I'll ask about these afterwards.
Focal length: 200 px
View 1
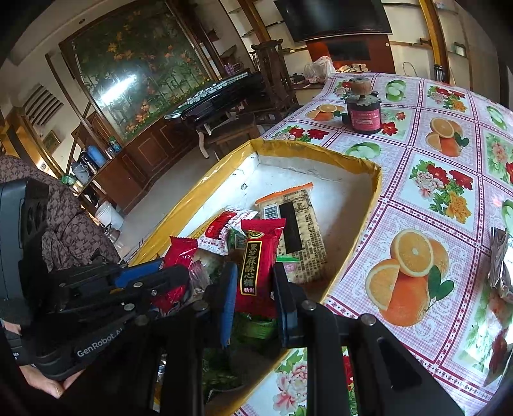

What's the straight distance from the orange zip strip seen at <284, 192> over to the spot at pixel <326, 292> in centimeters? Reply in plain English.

Straight-line distance, the orange zip strip seen at <284, 192> to the spot at pixel <326, 292>: 12.7 centimetres.

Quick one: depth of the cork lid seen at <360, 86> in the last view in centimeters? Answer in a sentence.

The z-distance from the camera to the cork lid seen at <360, 86> in the last view is 20.6 centimetres.

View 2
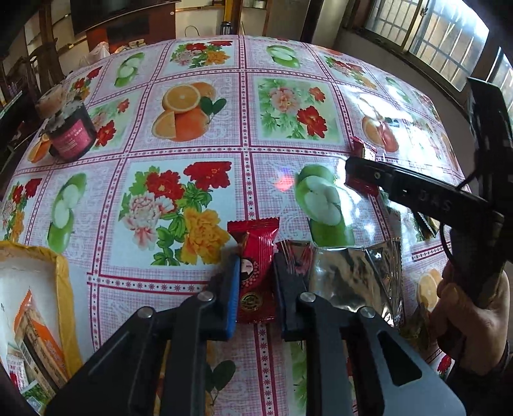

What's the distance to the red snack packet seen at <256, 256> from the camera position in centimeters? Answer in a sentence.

The z-distance from the camera to the red snack packet seen at <256, 256> is 11.3 centimetres.

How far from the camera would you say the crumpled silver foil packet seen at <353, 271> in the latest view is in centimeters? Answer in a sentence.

Looking through the camera, the crumpled silver foil packet seen at <353, 271> in the latest view is about 10.9 centimetres away.

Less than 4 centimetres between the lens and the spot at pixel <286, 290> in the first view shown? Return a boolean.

False

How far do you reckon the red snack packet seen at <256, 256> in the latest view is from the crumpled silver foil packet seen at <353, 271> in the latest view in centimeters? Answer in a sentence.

In the real scene, the red snack packet seen at <256, 256> in the latest view and the crumpled silver foil packet seen at <353, 271> in the latest view are separated by 6.2 centimetres, point to point.

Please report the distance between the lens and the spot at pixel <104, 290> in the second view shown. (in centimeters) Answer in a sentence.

The spot at pixel <104, 290> in the second view shown sits 10.3 centimetres from the camera.

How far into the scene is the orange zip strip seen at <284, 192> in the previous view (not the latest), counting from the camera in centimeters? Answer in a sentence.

From where the picture was taken, the orange zip strip seen at <284, 192> in the previous view (not the latest) is about 21.3 centimetres away.

